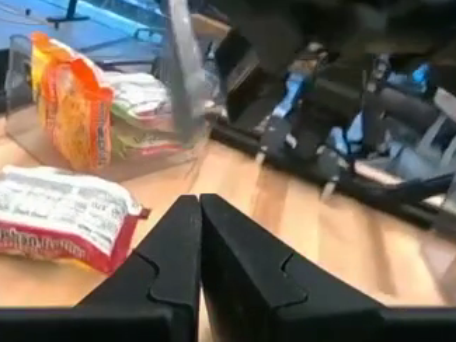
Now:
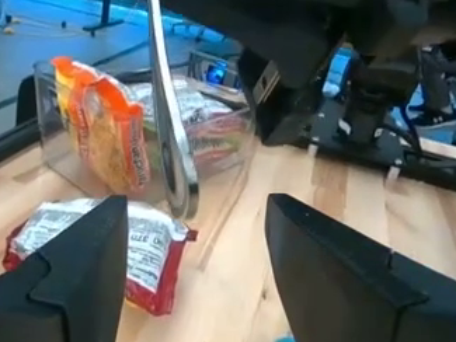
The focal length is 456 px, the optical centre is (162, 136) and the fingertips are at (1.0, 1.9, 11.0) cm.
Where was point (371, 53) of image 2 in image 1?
[337, 51]
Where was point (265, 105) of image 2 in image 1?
[237, 92]
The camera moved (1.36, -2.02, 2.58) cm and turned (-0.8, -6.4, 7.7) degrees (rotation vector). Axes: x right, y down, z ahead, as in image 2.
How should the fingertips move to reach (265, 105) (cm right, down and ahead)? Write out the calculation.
Match in image 1: (237, 92)
Lens distortion: small
Corrected for the turn = (237, 92) rotated by (0.8, 6.4, -7.7) degrees = (283, 71)
Disparity in y = 71 - 105 = -34 px
Pixels from centre = 71 - 136 = -65 px
Depth = (focal length · move down - pixels from centre · move ahead) / disparity = (456 · (-2.02) - (-65) · 2.58) / (-34) = (-921.12 - (-167.7)) / (-34) = -753.42 / (-34) = 22.2 cm
Right of the camera = (x - centre x) · depth / focal length = (265 - 162) · 22.2 / 456 = 5.0 cm
Down from the camera = (y - centre y) · depth / focal length = (105 - 136) · 22.2 / 456 = -1.5 cm
From the fingertips = (right, down, depth) - fingertips = (5.0, -1.5, 22.2) - (1.0, 1.9, 11.0) = (4.0, -3.4, 11.2) cm
Between the fingers? no
